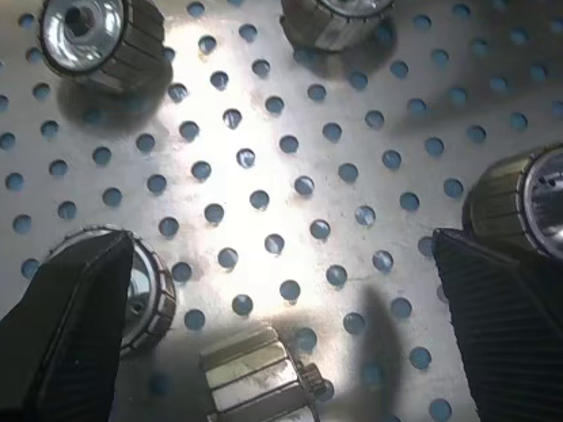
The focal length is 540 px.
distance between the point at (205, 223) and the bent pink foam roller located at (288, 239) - Can't see any bent pink foam roller.
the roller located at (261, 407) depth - 12.2 cm.
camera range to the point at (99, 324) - 8.0 cm.
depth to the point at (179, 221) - 16.7 cm.
